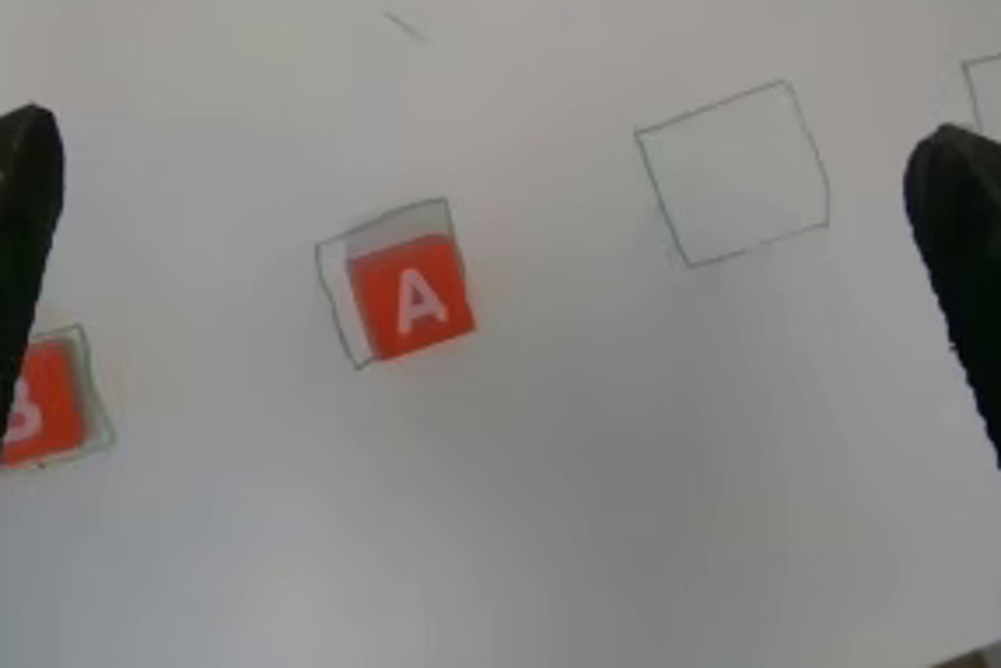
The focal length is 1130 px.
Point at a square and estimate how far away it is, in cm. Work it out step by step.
Pixel: (733, 155)
Opposite edges: (713, 107), (763, 246)
Span in pixels = sqrt((763 - 713)**2 + (246 - 107)**2) = 148 px
True span ~ 4.8 cm
Depth = focal length * true span / span in pixels = 1130 * 4.8 / 148 = 36.6 cm
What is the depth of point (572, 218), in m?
0.35
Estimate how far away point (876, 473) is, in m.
0.38
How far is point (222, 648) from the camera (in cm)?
33.1
